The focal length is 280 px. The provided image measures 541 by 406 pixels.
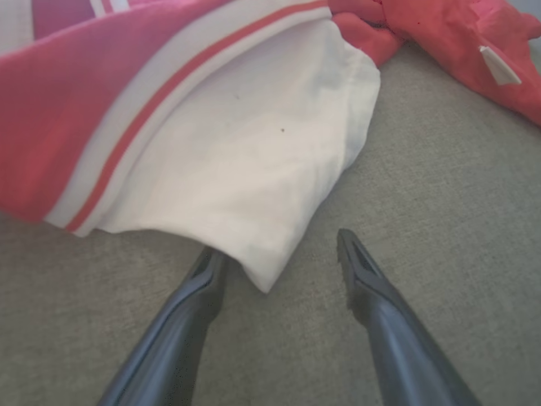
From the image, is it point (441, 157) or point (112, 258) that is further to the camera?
point (441, 157)

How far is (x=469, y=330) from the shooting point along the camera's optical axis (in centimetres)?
11.0

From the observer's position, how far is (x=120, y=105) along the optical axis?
9.4 cm

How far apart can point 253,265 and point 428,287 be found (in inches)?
3.03

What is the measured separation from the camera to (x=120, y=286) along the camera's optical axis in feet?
0.319

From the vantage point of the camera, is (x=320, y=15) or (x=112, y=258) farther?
(x=320, y=15)

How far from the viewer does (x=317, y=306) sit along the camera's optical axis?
0.345 feet

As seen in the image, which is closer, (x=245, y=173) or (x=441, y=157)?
(x=245, y=173)

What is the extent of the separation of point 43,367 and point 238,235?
0.073m

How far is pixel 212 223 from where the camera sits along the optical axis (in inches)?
3.65

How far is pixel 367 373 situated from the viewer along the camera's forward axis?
0.099m

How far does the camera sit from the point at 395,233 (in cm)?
12.1

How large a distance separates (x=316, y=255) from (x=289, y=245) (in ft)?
0.070

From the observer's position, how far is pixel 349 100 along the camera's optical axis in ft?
0.413

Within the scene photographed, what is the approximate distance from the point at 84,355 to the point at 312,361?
0.247 feet

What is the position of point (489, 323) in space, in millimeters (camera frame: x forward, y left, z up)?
(112, -93, -51)

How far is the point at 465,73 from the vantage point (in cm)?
16.5

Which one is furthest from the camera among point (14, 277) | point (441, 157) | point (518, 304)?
point (441, 157)

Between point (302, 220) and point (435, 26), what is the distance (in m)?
0.154

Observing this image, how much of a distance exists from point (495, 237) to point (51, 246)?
18.9 cm

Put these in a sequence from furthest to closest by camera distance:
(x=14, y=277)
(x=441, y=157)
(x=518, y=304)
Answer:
(x=441, y=157)
(x=518, y=304)
(x=14, y=277)

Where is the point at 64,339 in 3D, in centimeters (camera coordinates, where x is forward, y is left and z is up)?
(9.0, 6.7, -4.4)

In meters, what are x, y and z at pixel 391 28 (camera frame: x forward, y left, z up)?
(0.167, -0.077, 0.112)
